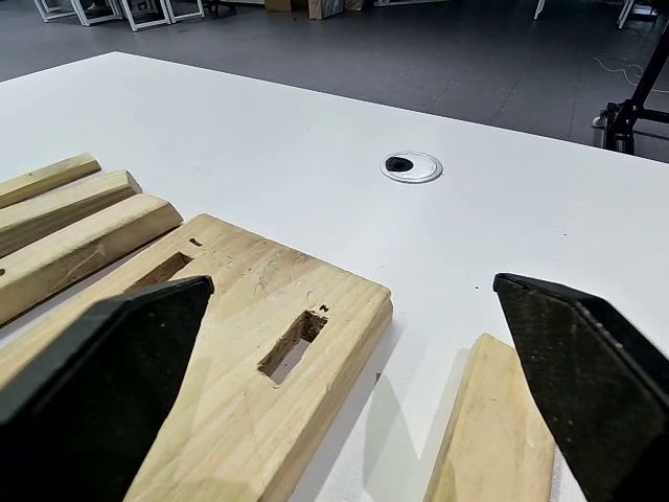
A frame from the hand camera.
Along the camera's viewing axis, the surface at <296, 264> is 17 cm out.
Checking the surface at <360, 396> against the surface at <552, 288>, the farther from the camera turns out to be the surface at <360, 396>.
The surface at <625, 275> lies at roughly 20 cm from the camera.
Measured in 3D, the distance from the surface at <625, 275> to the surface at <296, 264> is 20 cm.
